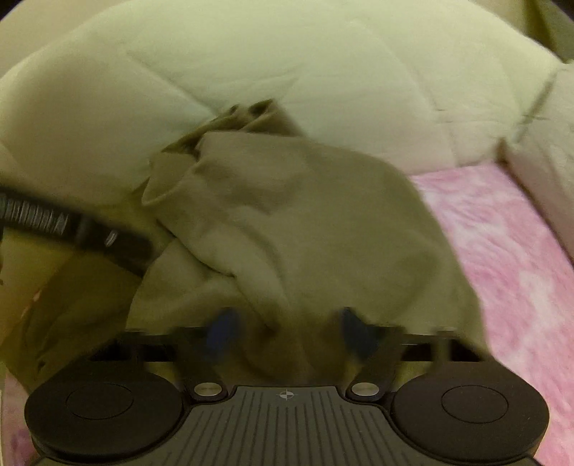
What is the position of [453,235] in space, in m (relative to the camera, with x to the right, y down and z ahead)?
(0.165, -0.013, 0.230)

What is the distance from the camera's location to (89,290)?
0.612ft

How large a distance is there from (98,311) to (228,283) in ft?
0.408

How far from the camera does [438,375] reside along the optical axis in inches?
2.26

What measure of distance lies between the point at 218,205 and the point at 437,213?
0.217m

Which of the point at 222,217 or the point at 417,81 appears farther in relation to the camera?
the point at 417,81

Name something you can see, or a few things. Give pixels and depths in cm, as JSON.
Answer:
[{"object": "duvet", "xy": [251, 72], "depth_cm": 21.2}, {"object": "pink sheet", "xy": [502, 251], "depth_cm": 21.1}]

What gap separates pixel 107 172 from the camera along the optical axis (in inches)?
9.20

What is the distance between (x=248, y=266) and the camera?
0.170m

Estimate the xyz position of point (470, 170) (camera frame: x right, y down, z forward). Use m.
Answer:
(0.249, -0.107, 0.291)

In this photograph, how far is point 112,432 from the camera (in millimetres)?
36

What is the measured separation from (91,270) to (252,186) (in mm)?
166

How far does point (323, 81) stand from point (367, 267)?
19.1cm

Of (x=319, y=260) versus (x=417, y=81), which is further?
(x=417, y=81)

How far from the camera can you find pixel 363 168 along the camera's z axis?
18.4 centimetres

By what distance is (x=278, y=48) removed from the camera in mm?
205

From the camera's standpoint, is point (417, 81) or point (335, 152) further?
point (417, 81)

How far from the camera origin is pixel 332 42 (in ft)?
0.686
